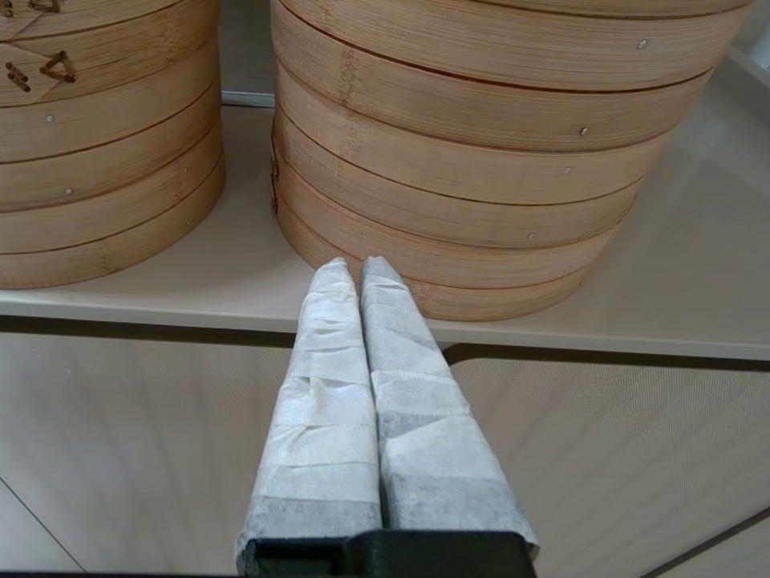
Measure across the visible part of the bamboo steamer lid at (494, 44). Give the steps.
True size ≈ 16.1 cm
Edges: (345, 41), (726, 50)
Apparent size = sqrt((726 - 345)^2 + (50 - 41)^2) = 381 px
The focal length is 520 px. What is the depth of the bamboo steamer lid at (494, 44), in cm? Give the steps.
Depth = focal length * true size / apparent size = 520 * 16.1 / 381 = 22.0 cm
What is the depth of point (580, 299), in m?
0.320
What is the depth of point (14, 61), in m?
0.242
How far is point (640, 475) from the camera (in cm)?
43.4
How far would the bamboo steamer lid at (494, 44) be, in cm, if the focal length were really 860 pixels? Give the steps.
Depth = focal length * true size / apparent size = 860 * 16.1 / 381 = 36.3 cm
